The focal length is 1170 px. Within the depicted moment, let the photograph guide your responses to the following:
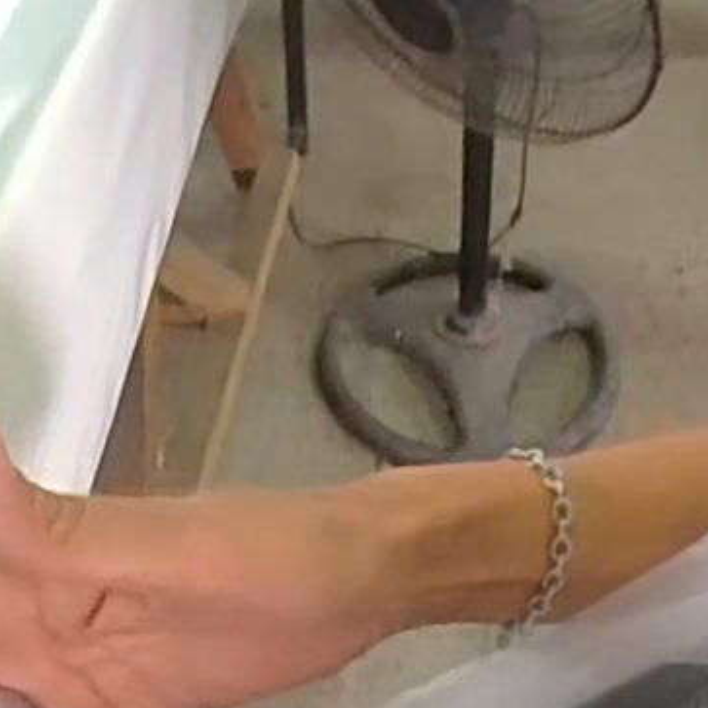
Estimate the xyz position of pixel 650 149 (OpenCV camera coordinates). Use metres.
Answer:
(0.434, -0.299, 1.681)

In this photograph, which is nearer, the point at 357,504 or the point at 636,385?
the point at 357,504

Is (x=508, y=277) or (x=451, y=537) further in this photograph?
(x=508, y=277)

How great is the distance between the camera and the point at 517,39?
1.05 meters

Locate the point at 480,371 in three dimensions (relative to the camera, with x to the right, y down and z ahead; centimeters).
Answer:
(15.8, 2.2, 145.1)

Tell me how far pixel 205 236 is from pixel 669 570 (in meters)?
1.46

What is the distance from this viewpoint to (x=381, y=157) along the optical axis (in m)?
1.64

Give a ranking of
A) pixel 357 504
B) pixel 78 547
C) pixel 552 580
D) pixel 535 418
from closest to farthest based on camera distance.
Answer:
pixel 78 547 → pixel 357 504 → pixel 552 580 → pixel 535 418

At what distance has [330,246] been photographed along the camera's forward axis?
1647 millimetres

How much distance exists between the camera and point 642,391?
56.92 inches

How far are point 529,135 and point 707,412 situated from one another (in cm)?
53.2

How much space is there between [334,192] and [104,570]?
1.48 metres

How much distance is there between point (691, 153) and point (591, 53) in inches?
27.54

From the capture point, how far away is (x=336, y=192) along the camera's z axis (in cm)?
168.3

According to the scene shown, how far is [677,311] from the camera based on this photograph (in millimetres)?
1505

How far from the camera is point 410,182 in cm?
161.0

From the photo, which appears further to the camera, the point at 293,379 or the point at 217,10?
the point at 293,379

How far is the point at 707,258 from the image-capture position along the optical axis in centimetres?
157.2

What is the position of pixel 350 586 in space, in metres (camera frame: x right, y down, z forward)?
(-0.001, 0.052, 0.266)

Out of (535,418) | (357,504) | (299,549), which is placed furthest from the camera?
(535,418)

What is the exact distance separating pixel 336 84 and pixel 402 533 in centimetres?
149.4

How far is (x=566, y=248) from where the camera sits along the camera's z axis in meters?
1.55

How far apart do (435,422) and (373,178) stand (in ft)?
1.31
